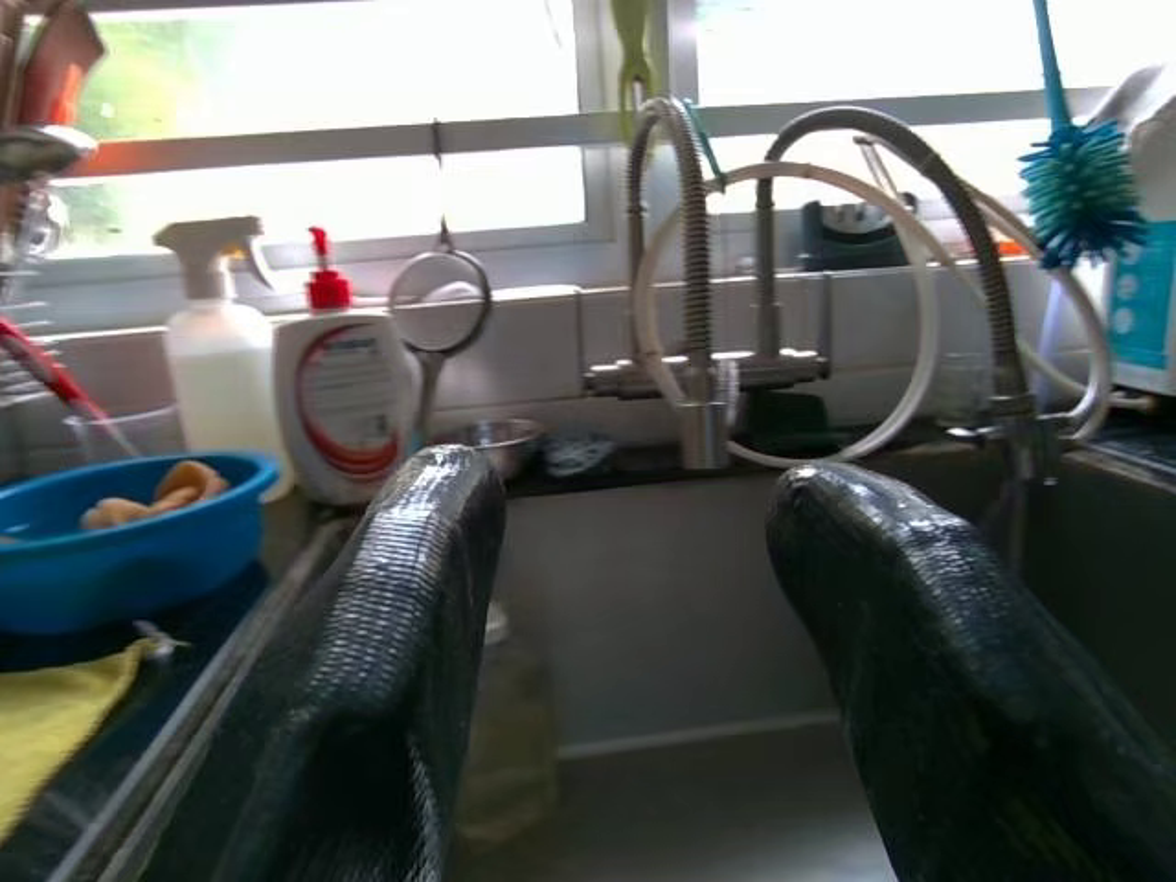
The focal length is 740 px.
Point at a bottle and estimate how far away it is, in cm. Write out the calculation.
Position in the image: (344, 372)
Edge pixels: (340, 276), (356, 503)
Size in pixels = √((356 - 340)² + (503 - 276)²) = 228 px
Physical size ≈ 16.0 cm
Distance = focal length × physical size / size in pixels = 740 × 16.0 / 228 = 51.9 cm
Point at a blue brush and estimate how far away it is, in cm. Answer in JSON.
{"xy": [1085, 201], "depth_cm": 43.5}
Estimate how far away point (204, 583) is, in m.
0.372
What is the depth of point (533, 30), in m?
0.606
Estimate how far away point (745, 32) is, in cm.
64.1
